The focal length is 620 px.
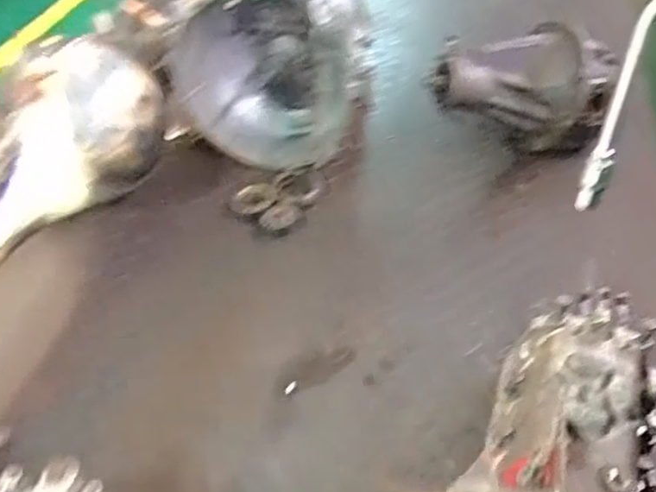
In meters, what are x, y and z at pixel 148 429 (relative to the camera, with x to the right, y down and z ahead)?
(-0.191, 0.195, 0.680)

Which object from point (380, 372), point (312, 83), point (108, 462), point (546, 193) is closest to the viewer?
point (108, 462)

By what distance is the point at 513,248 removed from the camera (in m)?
0.835

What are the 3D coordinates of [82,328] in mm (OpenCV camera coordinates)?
(-296, 100, 779)

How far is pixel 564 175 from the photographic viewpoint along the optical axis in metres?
0.888

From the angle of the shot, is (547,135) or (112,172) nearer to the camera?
(112,172)

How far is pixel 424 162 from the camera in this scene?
3.151 feet

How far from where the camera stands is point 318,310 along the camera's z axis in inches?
30.20

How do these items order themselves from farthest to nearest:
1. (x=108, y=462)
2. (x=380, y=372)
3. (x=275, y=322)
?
(x=275, y=322) > (x=380, y=372) > (x=108, y=462)

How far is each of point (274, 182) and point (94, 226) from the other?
252 mm

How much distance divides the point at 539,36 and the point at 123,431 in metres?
0.762

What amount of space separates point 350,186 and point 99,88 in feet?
1.171

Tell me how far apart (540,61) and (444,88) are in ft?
0.472

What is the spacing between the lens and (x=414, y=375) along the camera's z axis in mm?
703

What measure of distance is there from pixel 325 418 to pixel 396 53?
815 millimetres

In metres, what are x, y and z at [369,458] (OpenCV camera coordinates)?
(0.044, 0.219, 0.641)

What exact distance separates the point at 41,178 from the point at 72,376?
0.259m

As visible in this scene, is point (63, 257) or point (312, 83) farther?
point (312, 83)

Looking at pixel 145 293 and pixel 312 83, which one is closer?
pixel 145 293

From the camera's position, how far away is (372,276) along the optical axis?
0.810 m

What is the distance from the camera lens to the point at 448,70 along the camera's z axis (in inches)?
34.87

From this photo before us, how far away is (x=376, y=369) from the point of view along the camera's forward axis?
0.705m

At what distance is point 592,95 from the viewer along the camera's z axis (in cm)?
85.2
